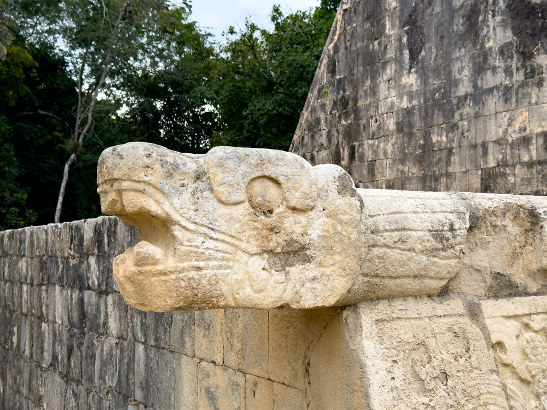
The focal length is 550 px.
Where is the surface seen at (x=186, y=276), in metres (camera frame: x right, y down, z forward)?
(-0.25, 0.21, 1.62)

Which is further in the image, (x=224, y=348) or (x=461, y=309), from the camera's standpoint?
(x=224, y=348)

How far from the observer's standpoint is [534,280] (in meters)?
2.40

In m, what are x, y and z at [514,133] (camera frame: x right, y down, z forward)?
(2.82, -0.83, 6.43)

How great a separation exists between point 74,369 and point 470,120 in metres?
5.39

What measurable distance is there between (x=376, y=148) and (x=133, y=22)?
13834 millimetres

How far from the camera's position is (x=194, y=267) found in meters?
1.63

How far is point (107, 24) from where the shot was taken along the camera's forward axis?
19.0 m

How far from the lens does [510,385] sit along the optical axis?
2.18m

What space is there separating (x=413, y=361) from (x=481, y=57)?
18.9ft

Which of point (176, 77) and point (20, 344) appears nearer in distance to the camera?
point (20, 344)

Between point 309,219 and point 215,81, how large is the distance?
744 inches

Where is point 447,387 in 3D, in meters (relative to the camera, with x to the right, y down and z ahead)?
(0.64, 0.67, 2.01)

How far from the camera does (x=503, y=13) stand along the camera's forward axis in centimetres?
645

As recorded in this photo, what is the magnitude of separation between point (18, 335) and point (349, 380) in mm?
5759

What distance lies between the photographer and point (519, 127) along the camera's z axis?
6.36 m

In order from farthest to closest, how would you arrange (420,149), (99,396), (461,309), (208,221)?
1. (420,149)
2. (99,396)
3. (461,309)
4. (208,221)

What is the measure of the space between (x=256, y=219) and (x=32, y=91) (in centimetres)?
2118

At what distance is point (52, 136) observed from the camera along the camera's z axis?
2050 centimetres

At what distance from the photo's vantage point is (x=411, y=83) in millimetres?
7871

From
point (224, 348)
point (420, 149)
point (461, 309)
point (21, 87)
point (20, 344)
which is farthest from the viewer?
point (21, 87)

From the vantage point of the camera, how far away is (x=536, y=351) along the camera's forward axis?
231cm

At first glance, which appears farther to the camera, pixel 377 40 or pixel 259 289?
pixel 377 40
